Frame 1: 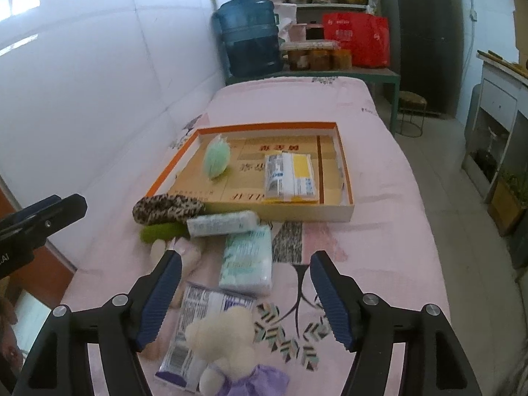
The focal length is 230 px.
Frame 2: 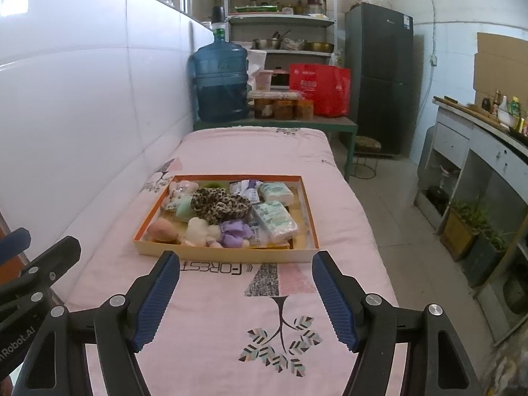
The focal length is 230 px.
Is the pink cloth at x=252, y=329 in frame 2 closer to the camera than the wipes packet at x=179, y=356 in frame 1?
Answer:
No
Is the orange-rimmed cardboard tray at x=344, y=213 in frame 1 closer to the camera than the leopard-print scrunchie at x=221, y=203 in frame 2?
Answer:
Yes
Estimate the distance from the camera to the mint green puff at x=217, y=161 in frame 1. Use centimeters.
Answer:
~35.9 cm
